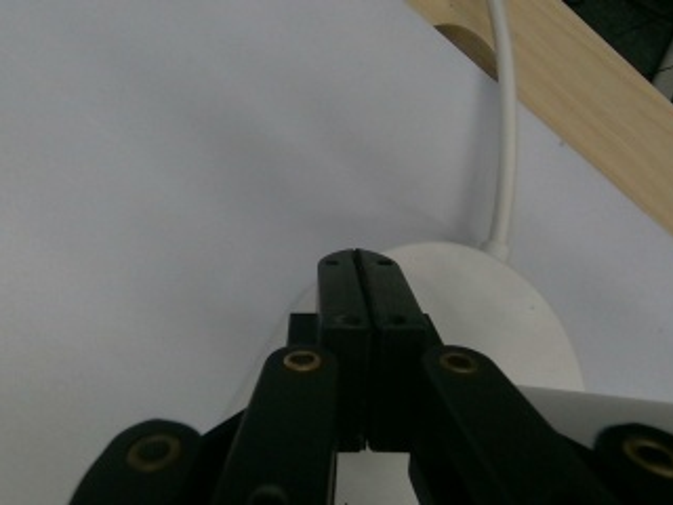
<question>how far away is point (177, 34) from the camera in this shot
Measure in m. Leave out the unit.</question>
<answer>0.157</answer>
<question>So how far away from us is point (162, 127) in this picture, in m? Leave out the unit.</question>
<answer>0.149</answer>
<question>I want to know how far point (245, 228) is from the camera. Measure in m. Leave out the unit.</question>
<answer>0.153</answer>
